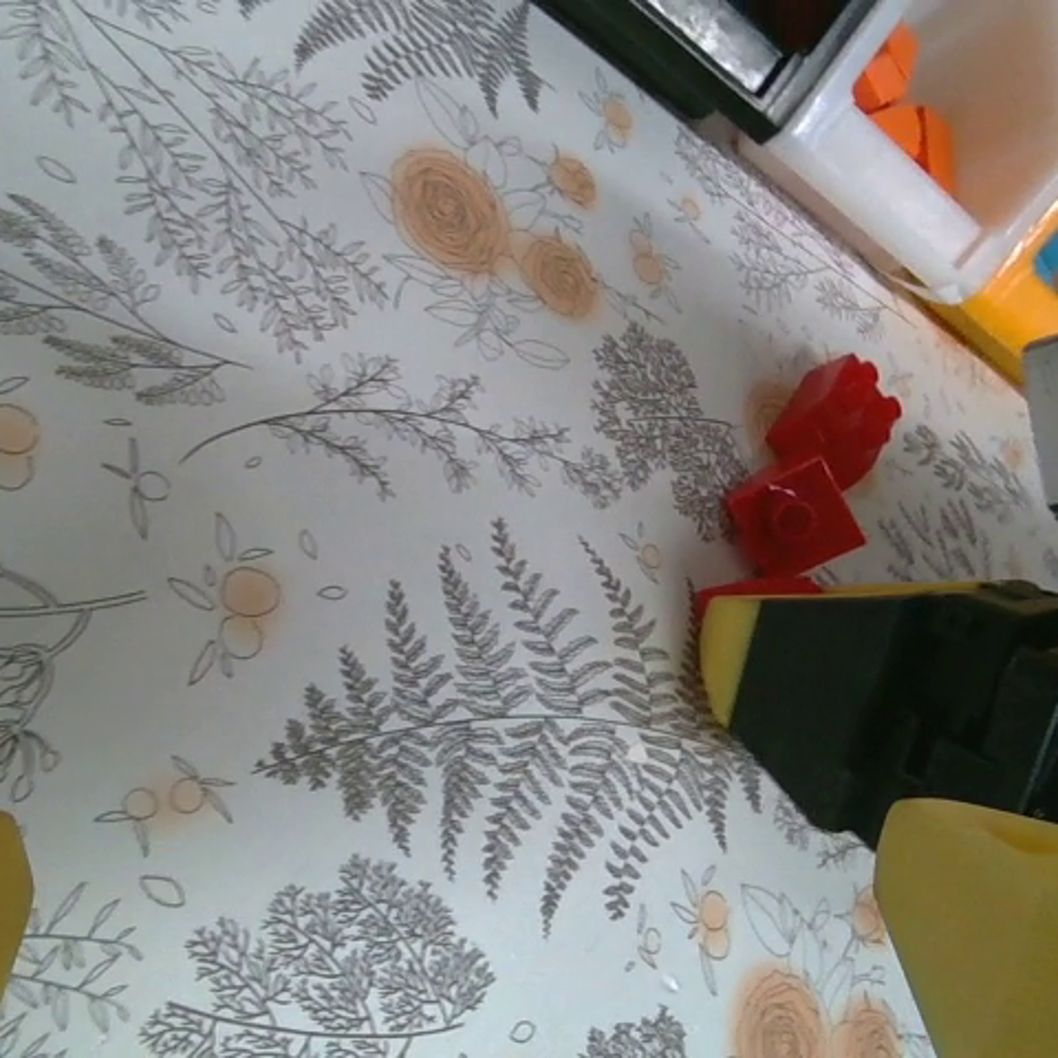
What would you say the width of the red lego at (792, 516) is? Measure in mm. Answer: 34 mm
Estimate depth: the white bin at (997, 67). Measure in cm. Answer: 37.8 cm
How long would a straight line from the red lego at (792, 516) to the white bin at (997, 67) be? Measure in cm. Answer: 26.6 cm
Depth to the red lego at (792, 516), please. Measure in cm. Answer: 27.3 cm
